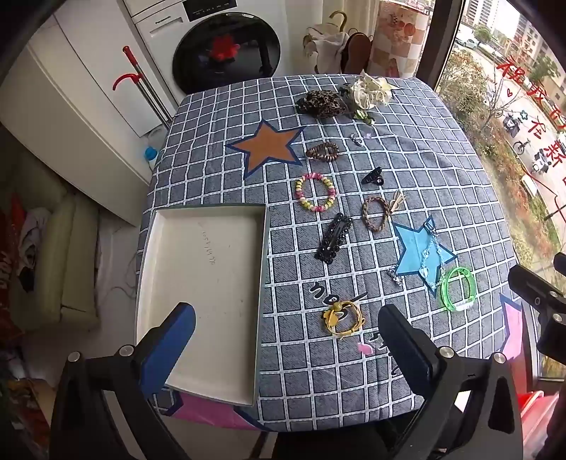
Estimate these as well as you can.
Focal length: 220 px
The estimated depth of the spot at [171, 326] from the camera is 81 mm.
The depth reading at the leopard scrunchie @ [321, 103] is 379 mm.
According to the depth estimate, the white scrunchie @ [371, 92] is 345 mm from the camera.
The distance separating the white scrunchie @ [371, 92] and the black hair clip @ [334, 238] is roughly 318 mm.
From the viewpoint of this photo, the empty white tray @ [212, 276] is 320 mm away.
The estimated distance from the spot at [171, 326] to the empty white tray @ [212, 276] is 247 mm.
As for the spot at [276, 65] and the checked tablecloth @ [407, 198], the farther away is the spot at [276, 65].
